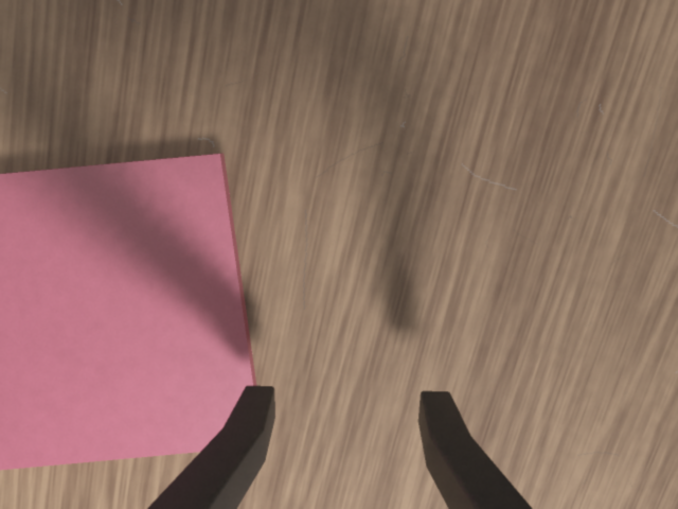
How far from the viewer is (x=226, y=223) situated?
133mm

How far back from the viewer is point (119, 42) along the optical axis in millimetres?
126

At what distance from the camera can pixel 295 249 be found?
140 millimetres

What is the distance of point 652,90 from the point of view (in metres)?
0.13

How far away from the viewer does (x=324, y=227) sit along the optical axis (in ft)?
0.45

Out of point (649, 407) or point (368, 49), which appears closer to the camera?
point (368, 49)

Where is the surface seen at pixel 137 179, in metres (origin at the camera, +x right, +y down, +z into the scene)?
(-0.052, -0.019, 0.130)

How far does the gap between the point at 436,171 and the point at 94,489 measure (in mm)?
143

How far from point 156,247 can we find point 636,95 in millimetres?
134

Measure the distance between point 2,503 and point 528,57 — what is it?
0.20 m

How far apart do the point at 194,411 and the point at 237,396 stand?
1.4 cm

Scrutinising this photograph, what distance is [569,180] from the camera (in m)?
0.14

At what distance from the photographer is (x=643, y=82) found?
5.16 inches

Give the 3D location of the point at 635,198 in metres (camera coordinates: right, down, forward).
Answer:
(0.082, -0.015, 0.138)

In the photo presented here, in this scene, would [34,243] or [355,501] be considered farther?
[355,501]

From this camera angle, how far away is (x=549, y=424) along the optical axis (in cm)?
15.5
